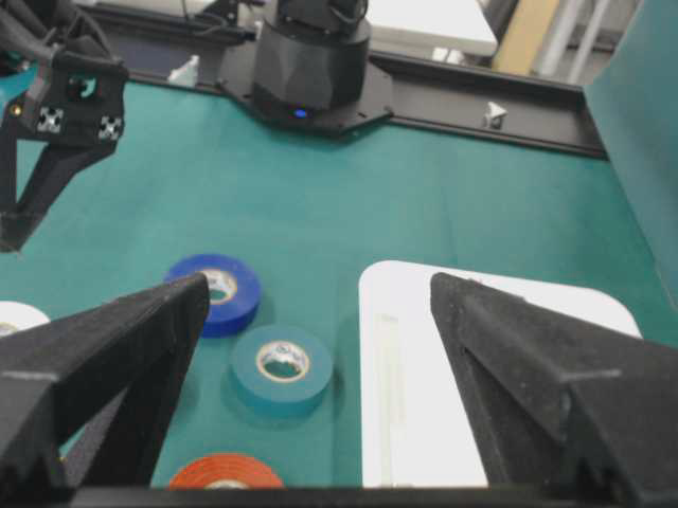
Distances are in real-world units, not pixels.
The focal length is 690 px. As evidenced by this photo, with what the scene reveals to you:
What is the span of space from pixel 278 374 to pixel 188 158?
271mm

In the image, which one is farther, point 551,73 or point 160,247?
point 551,73

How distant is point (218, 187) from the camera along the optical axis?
0.631 metres

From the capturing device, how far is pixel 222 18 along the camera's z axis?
0.902 metres

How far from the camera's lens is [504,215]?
2.239 feet

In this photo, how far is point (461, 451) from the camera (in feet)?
1.511

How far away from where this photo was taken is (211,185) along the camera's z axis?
2.073ft

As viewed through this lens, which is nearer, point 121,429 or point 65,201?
point 121,429

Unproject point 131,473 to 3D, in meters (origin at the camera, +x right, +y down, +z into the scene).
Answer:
(-0.034, 0.036, 0.116)

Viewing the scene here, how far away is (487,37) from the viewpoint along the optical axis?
1.157 m

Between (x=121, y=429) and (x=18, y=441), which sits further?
(x=121, y=429)

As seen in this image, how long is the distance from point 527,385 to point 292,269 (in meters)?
0.469

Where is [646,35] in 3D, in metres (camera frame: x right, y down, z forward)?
(0.339, -0.249, 0.742)

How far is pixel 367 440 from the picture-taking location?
408mm

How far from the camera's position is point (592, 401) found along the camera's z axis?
0.266ft

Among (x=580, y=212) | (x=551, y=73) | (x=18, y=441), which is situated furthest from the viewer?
(x=551, y=73)

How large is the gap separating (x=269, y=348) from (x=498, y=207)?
0.320 m

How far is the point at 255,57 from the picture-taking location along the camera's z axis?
74.0 cm

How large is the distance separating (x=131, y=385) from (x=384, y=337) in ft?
1.330

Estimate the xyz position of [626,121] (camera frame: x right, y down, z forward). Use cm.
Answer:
(32.4, -15.9, 75.7)

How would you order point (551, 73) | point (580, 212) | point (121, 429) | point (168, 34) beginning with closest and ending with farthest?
1. point (121, 429)
2. point (580, 212)
3. point (168, 34)
4. point (551, 73)

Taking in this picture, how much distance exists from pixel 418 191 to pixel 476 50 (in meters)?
0.567
